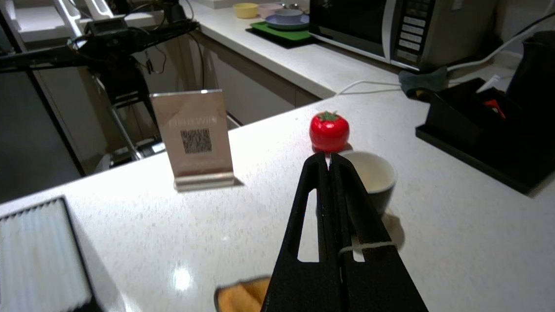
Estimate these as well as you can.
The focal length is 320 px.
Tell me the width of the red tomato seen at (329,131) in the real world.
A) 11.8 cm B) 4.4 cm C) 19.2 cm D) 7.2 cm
D) 7.2 cm
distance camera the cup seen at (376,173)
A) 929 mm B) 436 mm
B) 436 mm
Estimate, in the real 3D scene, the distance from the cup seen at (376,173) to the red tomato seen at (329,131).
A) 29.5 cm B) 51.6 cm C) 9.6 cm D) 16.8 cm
D) 16.8 cm
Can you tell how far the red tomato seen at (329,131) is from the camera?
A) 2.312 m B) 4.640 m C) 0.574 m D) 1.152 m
C) 0.574 m
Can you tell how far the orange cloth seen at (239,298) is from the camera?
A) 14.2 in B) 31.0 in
A) 14.2 in
